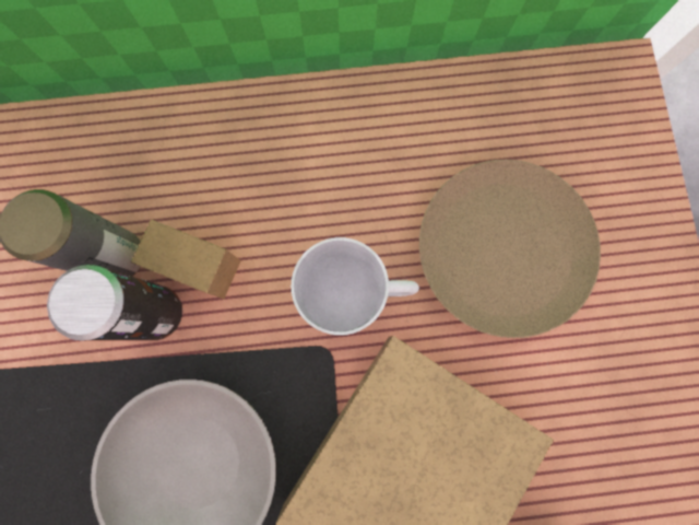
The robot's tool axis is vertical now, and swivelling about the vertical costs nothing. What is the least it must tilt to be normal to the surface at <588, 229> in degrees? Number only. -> 38
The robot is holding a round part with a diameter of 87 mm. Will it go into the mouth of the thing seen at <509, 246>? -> yes
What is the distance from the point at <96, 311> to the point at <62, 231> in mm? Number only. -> 64
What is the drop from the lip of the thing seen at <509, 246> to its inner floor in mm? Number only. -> 14
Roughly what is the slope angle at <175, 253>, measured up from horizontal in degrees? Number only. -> 0
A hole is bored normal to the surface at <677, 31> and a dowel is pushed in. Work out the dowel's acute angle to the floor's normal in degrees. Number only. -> 90
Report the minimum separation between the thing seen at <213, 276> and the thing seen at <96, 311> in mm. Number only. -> 10
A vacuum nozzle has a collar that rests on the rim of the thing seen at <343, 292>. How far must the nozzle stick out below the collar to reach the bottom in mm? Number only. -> 63
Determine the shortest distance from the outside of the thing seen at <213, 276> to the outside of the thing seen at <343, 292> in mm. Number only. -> 63
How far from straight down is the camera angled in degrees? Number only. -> 9
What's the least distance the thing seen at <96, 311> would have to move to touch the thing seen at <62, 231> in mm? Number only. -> 16
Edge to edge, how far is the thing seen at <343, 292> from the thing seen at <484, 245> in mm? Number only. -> 19
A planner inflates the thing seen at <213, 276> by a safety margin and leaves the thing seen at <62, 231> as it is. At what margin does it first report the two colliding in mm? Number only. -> 16
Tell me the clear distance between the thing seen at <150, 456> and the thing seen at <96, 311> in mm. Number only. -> 41
